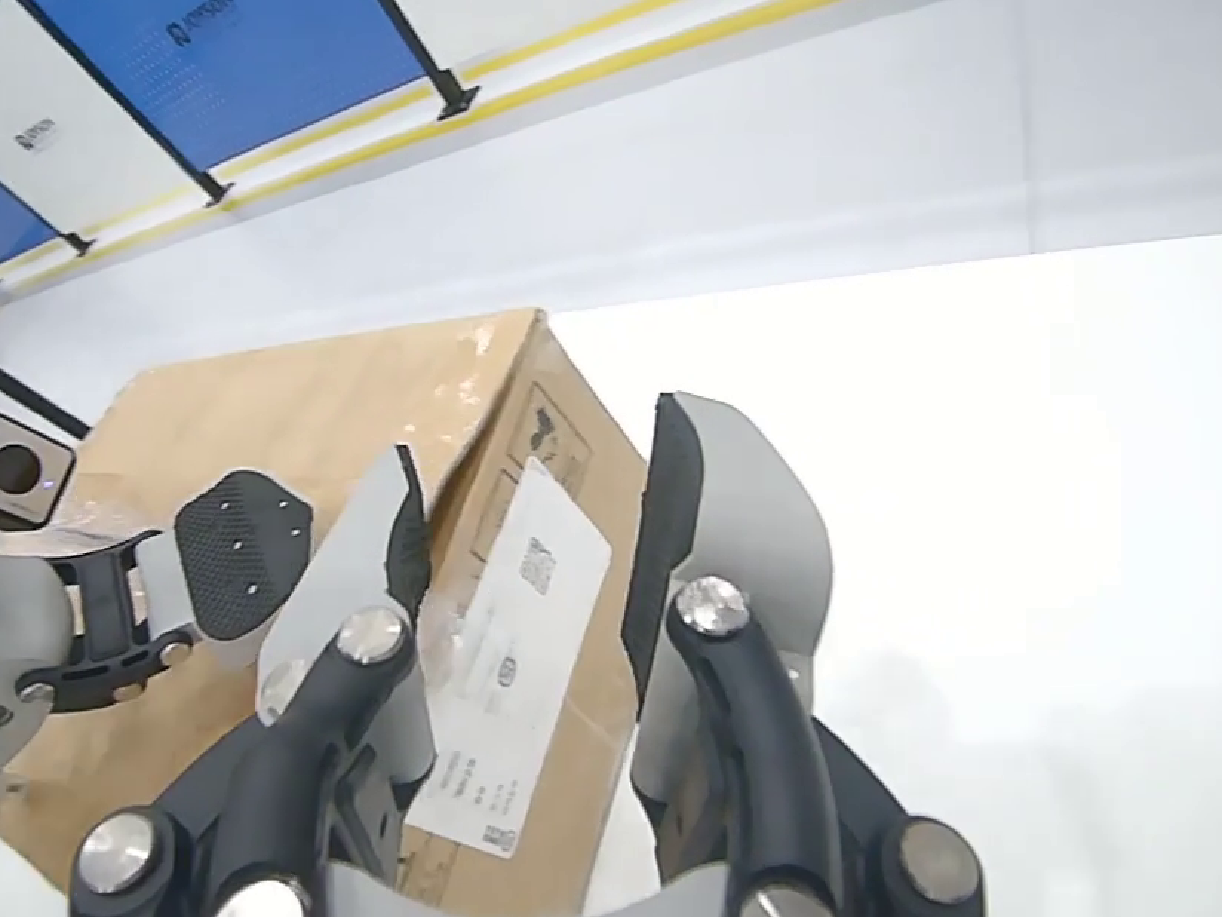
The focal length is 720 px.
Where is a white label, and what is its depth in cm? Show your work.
Position in the image: (499, 698)
Opposite edges: (451, 839), (564, 492)
Size in pixels = sqrt((564 - 451)^2 + (839 - 492)^2) = 365 px
True size ≈ 12.4 cm
Depth = focal length * true size / size in pixels = 720 * 12.4 / 365 = 24.5 cm
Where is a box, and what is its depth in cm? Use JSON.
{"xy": [487, 399], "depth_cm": 25.6}
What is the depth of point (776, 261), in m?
1.312
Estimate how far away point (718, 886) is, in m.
0.061
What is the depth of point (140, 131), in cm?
275.6
